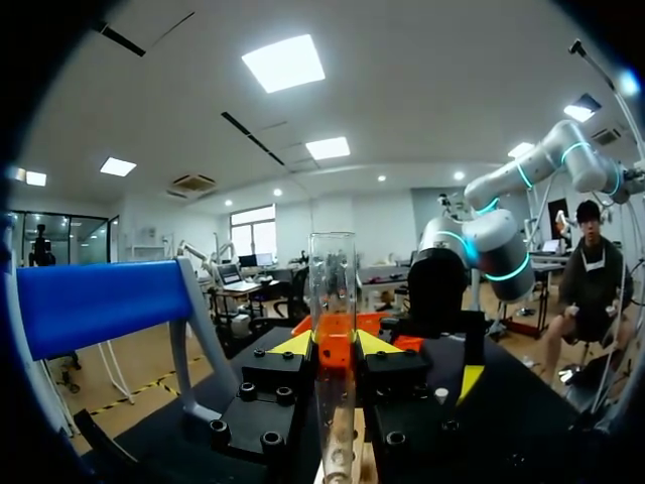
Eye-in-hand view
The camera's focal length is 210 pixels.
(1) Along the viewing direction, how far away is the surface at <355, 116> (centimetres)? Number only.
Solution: 224.2
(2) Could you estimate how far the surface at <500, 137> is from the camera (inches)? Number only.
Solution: 90.1
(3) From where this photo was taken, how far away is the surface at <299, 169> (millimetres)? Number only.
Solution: 3820
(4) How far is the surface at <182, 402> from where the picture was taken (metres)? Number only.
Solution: 0.249
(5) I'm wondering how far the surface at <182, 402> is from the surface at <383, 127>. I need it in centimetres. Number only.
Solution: 316.5
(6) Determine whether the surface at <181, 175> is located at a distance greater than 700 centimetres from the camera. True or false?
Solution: False.
